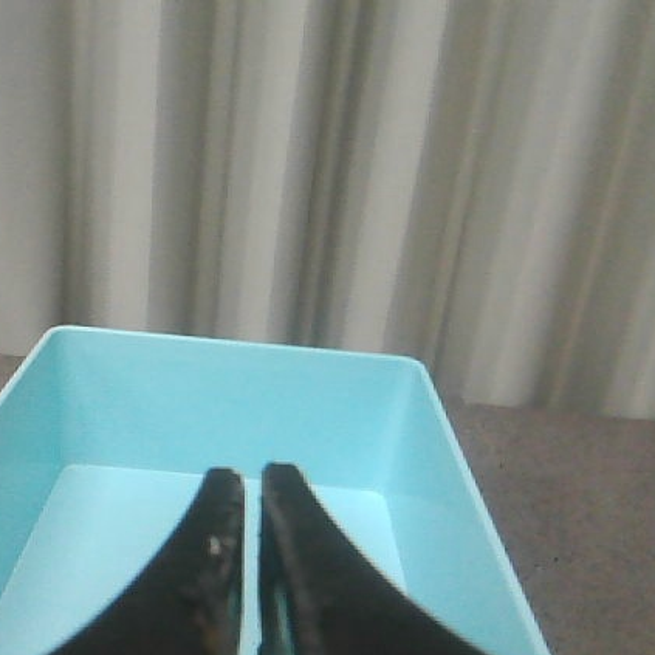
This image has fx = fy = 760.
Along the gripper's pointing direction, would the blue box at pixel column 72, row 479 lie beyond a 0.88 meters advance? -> no
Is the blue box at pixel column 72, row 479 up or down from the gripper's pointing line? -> down
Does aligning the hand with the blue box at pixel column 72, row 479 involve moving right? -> no
